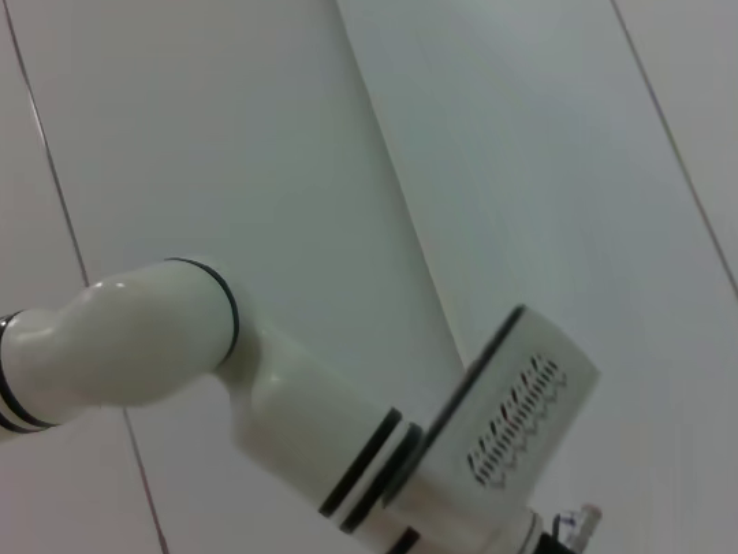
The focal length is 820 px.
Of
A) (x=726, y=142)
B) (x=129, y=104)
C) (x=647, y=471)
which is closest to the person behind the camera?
(x=726, y=142)

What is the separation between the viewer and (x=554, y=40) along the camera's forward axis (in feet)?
2.470

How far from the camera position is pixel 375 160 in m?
1.075

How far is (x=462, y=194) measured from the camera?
93.8 cm

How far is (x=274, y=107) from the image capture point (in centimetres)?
102.9

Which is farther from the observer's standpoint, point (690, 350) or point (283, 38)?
point (283, 38)

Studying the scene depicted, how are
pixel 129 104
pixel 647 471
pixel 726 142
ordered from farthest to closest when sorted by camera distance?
1. pixel 129 104
2. pixel 647 471
3. pixel 726 142

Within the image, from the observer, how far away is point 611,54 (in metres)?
0.694

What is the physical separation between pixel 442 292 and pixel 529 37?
0.352 meters

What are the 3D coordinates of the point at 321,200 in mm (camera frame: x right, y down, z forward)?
(-58, -95, 1024)

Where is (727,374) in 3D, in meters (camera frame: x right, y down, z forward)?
(0.281, 0.076, 0.654)

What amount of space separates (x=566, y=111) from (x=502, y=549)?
490 millimetres

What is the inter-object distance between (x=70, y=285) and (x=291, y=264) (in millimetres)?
248

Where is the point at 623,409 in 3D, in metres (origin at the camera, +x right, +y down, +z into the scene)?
(0.236, 0.123, 0.770)

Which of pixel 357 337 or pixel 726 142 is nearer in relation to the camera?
pixel 726 142

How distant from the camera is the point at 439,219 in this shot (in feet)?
3.268

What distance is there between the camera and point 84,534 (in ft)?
2.687

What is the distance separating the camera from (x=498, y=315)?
3.034 feet

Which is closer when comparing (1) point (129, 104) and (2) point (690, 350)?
(2) point (690, 350)

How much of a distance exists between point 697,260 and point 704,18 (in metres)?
0.183

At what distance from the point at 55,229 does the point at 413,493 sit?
64.2cm

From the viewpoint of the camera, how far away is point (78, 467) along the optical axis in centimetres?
83.2

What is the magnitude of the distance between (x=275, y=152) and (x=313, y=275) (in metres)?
0.160
